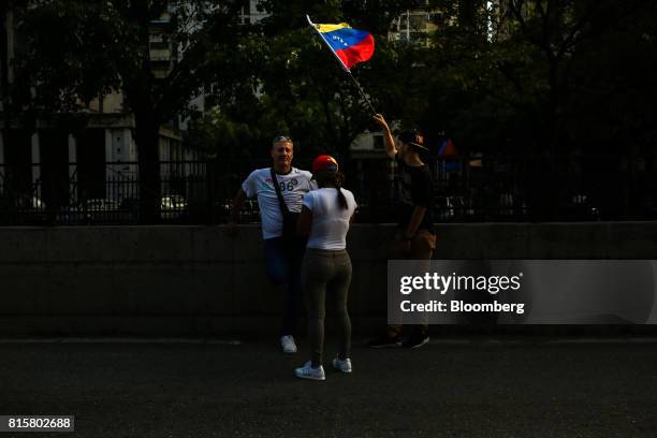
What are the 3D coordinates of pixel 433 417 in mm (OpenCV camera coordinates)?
(650, 1230, 5141)

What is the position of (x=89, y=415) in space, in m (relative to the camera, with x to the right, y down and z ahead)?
(-1.49, 1.23, 5.18)

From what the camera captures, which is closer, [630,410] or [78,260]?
[630,410]

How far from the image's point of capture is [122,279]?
861 cm

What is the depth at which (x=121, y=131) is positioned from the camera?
46.5m

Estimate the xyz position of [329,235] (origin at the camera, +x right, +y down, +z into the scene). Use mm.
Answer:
(4, 122, 6086)

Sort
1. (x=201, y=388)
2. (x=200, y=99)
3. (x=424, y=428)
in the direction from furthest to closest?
(x=200, y=99) > (x=201, y=388) > (x=424, y=428)

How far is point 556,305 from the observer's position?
28.0 ft

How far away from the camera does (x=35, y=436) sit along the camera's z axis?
4.75m

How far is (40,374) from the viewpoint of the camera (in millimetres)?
6516

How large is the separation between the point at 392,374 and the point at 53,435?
270 cm

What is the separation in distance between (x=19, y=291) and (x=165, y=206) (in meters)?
1.74

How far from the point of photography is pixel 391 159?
823 cm

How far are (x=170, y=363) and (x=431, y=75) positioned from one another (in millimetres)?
13887

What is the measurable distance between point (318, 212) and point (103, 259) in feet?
11.2

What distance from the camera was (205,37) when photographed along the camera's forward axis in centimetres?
1585

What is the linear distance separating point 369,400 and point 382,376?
0.84 metres

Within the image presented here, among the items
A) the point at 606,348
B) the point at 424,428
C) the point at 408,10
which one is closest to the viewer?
the point at 424,428

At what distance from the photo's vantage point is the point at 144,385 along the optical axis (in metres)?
6.09

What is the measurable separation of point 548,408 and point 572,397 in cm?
38

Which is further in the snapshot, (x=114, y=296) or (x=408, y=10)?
(x=408, y=10)

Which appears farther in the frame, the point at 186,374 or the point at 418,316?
the point at 418,316

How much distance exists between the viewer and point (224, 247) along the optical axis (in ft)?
28.2
